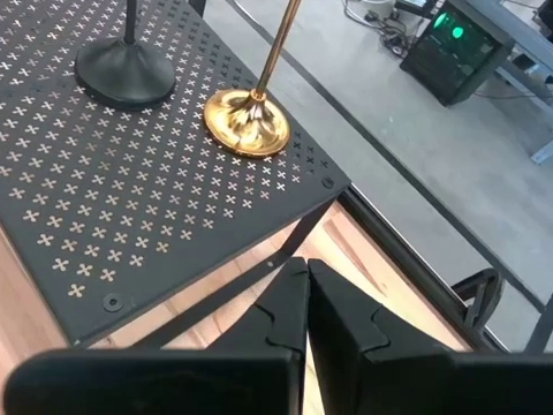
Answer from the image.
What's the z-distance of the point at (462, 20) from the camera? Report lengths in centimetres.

251.6 cm

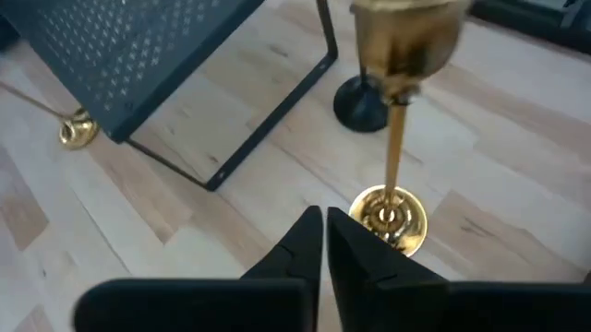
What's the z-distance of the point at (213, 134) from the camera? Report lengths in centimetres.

34.4 cm

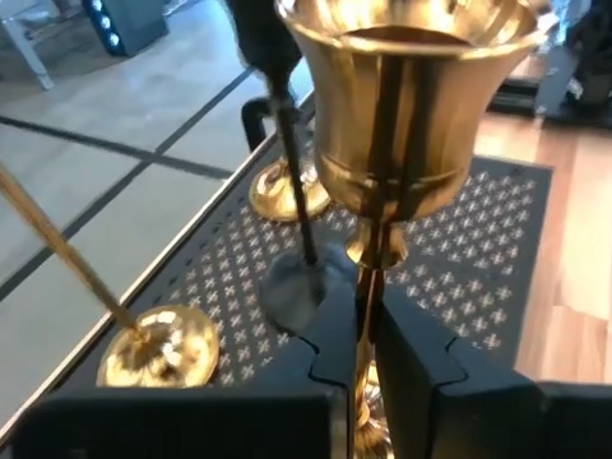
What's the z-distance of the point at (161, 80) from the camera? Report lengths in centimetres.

291.1 cm

